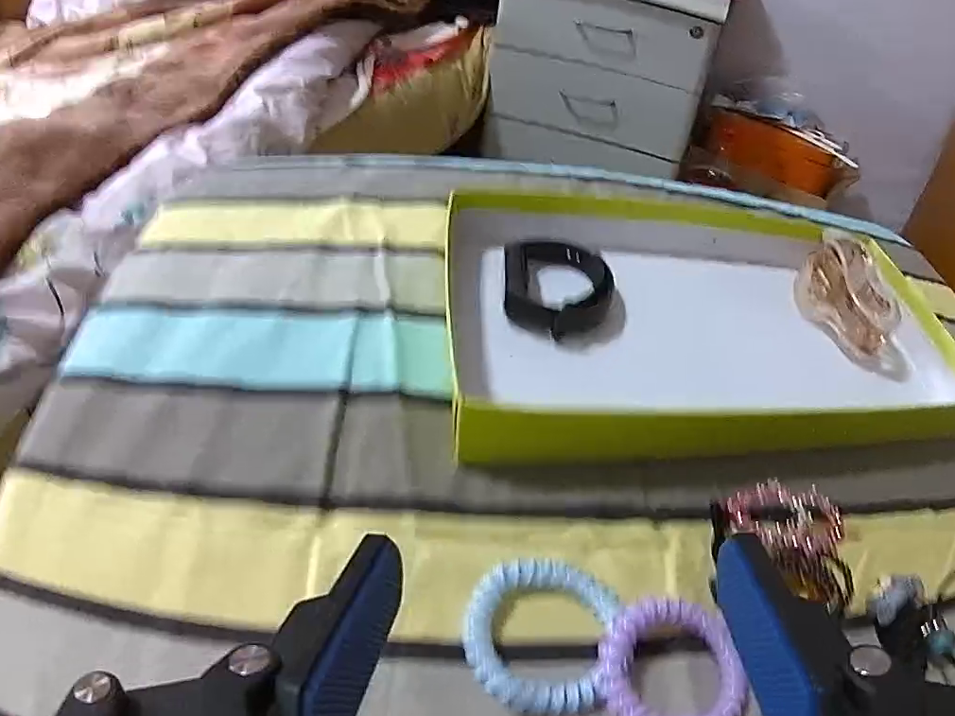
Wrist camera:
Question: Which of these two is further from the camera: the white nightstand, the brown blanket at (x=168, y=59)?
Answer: white nightstand

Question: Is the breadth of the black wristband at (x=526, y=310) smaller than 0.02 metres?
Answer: no

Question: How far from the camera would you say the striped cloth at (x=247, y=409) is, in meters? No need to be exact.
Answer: 0.21

